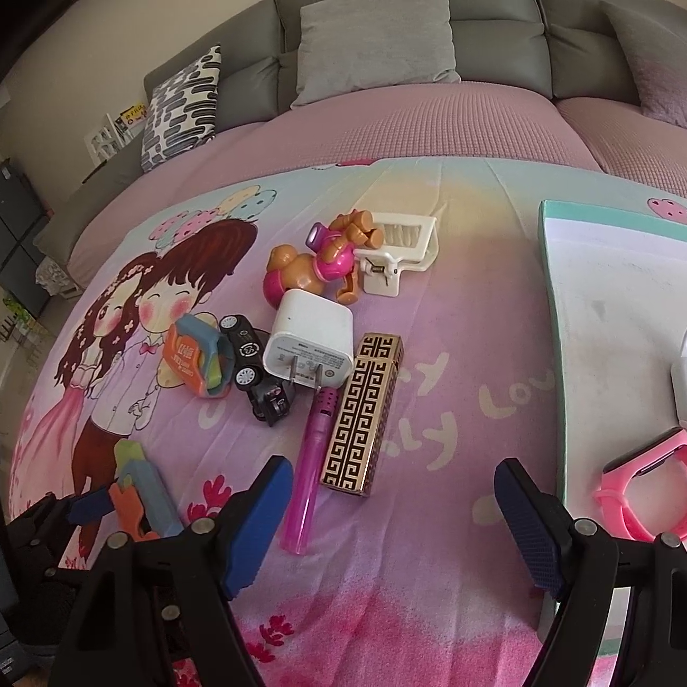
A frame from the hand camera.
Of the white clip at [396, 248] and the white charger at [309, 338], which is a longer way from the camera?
The white clip
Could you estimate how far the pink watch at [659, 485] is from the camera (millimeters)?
104 millimeters
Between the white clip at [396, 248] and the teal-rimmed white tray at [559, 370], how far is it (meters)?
0.114 meters
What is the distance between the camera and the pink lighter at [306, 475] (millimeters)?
134 millimeters
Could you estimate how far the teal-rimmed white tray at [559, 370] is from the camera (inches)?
4.7 inches
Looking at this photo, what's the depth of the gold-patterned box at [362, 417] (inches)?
5.7 inches
